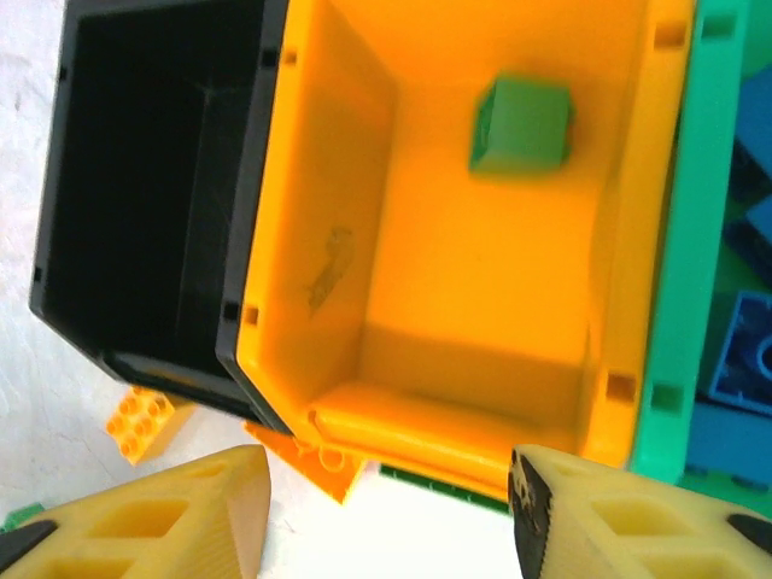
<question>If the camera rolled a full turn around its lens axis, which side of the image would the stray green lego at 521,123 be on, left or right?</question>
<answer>right</answer>
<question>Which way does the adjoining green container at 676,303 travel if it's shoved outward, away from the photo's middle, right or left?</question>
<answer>right</answer>
